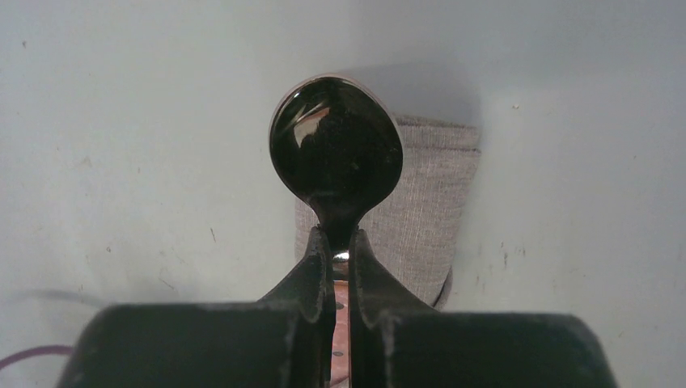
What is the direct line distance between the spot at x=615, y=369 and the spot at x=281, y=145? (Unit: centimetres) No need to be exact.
22 cm

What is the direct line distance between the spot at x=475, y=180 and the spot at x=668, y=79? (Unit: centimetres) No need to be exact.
9 cm

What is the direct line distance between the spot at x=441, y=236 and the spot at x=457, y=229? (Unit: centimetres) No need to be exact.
1 cm

